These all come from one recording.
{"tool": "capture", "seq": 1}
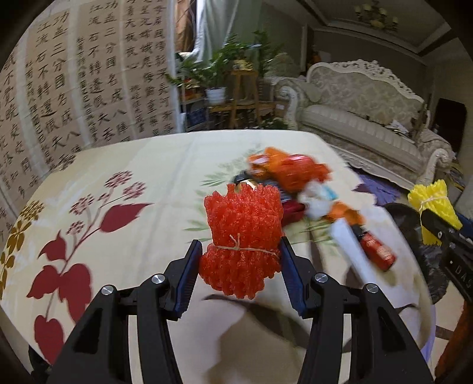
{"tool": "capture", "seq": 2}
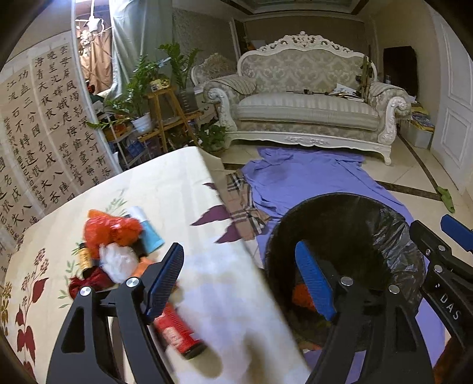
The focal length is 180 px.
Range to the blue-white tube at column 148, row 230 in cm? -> 21.2 centimetres
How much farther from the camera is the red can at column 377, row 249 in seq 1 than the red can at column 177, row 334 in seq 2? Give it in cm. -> 5.0 centimetres
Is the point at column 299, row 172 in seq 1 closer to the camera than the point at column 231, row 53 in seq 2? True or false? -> true
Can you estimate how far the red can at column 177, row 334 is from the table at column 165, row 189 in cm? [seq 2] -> 23.2 centimetres
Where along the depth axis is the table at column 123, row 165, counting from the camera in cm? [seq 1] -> 32.2 centimetres
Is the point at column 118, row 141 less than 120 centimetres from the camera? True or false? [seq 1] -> true
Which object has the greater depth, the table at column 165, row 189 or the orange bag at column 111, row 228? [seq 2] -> the table
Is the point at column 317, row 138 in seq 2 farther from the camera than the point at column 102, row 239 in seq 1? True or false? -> true
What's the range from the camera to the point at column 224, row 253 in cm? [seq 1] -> 9.5 centimetres
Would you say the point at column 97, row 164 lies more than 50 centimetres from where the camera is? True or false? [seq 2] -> true
